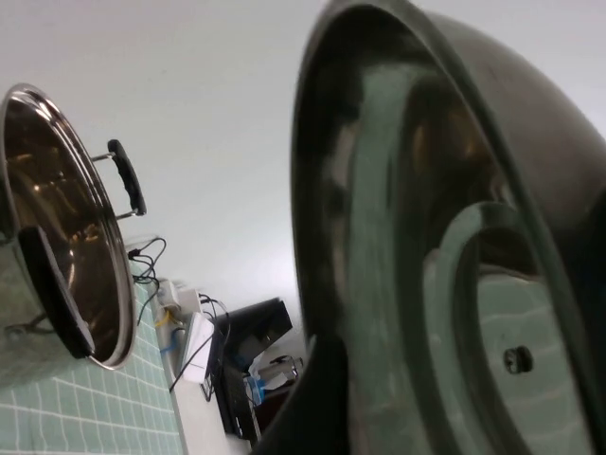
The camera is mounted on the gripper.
The point at 97,233 has a depth from the camera of fifty-seven centimetres.
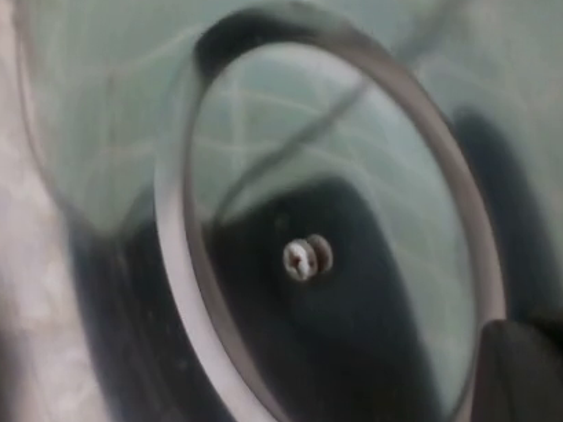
The point at 225,147 has a depth from the camera of twenty centimetres.
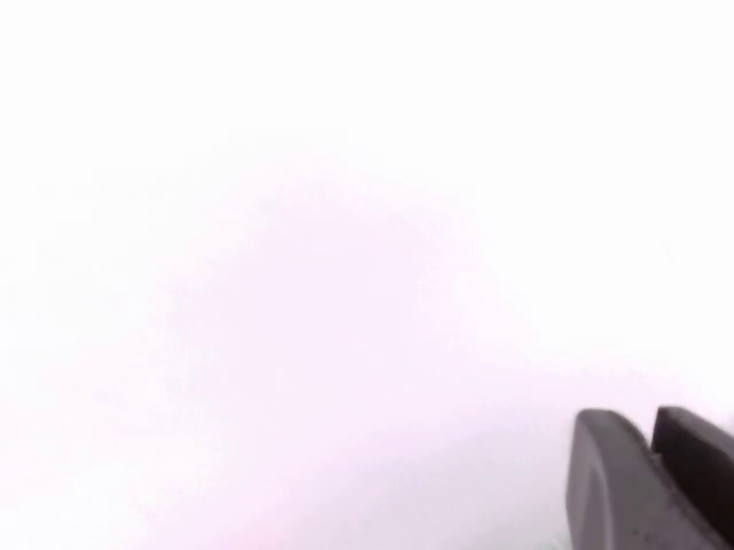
The point at 673,532 has a depth from the camera of eight centimetres.
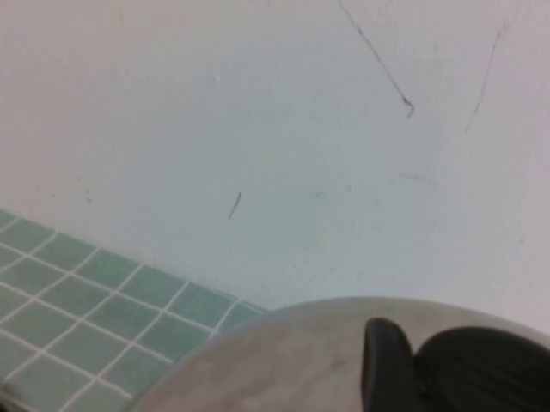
The point at 104,184 has a depth from the camera of forty-two centimetres.
